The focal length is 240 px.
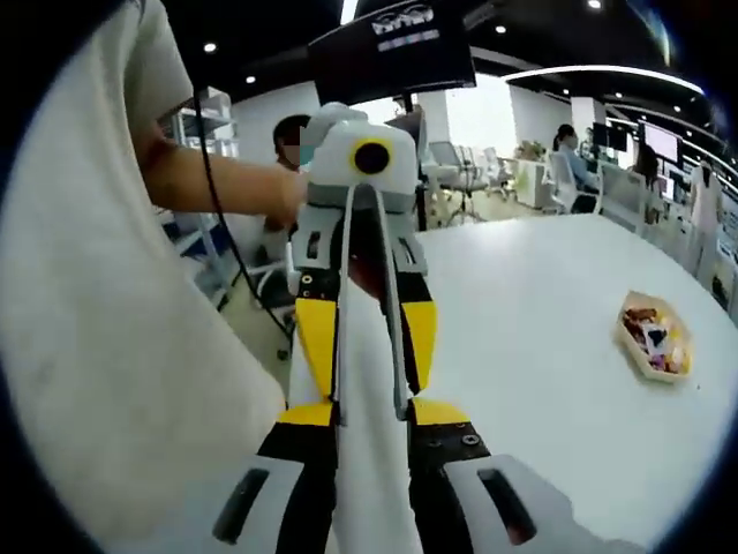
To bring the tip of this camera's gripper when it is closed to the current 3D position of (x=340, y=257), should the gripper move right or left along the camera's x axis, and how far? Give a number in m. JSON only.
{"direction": "left", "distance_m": 0.030}

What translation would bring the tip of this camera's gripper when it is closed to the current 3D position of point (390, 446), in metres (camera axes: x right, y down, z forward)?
(0.006, 0.101, 0.073)

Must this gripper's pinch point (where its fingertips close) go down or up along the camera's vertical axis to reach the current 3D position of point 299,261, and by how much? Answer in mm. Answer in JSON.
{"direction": "up", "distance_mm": 69}

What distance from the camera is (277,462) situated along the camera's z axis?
0.05 meters

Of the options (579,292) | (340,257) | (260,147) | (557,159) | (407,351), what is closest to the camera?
(407,351)

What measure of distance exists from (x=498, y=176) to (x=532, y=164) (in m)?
0.73

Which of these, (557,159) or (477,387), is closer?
(477,387)

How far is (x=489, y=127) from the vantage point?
11.898 ft

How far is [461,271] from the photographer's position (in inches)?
17.63

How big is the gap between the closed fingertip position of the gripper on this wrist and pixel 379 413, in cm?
13.3

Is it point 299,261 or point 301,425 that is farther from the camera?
point 299,261

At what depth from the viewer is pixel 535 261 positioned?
0.44m

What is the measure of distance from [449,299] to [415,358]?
288 millimetres

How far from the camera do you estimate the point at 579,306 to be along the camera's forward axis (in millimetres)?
307

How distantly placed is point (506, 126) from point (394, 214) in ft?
17.48

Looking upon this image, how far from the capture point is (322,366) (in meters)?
0.10

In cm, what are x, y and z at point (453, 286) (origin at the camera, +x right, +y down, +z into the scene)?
(14.1, 0.2, 41.1)

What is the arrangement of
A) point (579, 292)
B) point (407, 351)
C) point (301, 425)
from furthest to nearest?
point (579, 292) → point (407, 351) → point (301, 425)

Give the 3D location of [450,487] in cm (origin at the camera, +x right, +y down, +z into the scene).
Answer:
(2.0, 5.2, 4.4)

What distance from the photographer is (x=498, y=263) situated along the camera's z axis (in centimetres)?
45.4

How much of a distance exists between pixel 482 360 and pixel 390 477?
0.574 feet

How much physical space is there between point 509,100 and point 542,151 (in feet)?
6.03

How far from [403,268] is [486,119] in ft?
17.00

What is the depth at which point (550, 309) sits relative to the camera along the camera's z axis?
0.32 m

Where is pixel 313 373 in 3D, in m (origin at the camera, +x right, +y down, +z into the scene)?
(-0.027, 0.040, 0.105)

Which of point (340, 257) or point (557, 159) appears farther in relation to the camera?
point (557, 159)

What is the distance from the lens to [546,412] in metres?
0.19
